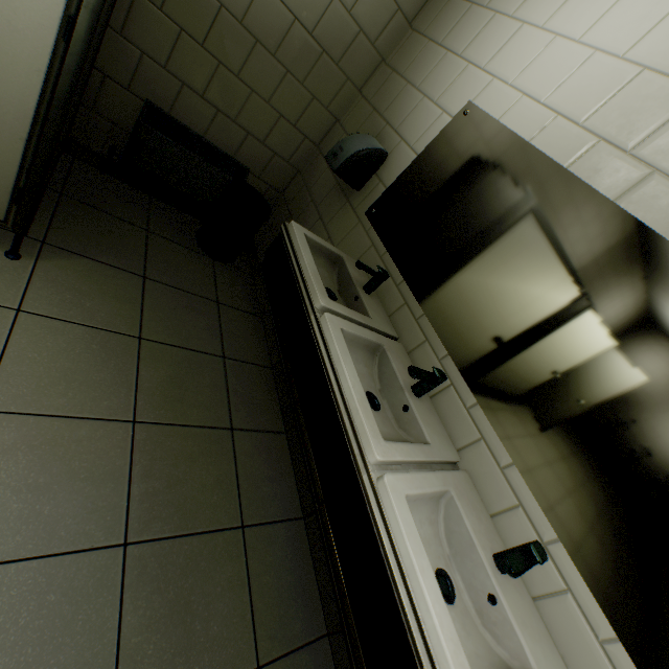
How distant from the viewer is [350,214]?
7.47 feet

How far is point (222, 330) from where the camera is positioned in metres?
2.31

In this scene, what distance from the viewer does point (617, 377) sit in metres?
1.09

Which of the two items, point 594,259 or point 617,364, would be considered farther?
point 594,259

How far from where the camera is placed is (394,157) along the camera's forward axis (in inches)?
83.3

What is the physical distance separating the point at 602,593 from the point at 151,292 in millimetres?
2446

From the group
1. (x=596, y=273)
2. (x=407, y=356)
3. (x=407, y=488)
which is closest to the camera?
(x=407, y=488)

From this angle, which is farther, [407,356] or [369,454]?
[407,356]

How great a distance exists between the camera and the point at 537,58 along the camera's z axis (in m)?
1.59

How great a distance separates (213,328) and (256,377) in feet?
1.45

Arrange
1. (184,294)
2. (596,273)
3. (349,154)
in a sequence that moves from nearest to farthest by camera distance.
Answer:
(596,273) < (349,154) < (184,294)

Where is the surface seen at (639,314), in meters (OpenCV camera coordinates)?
(0.99, -0.07, 1.09)

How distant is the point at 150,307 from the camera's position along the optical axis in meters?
2.00

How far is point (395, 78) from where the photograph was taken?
2316 mm

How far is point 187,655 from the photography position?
1.18m

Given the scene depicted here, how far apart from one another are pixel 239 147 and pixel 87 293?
1607 millimetres

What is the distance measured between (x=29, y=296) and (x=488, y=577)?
2172 mm

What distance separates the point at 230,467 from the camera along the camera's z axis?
1731mm

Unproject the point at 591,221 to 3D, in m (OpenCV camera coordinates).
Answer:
(0.96, -0.43, 1.25)

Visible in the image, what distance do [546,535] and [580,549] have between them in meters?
0.09

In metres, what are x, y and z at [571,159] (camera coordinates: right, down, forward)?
(0.96, -0.71, 1.36)

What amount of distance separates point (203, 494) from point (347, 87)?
9.38 feet

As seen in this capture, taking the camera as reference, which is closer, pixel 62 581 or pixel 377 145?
pixel 62 581
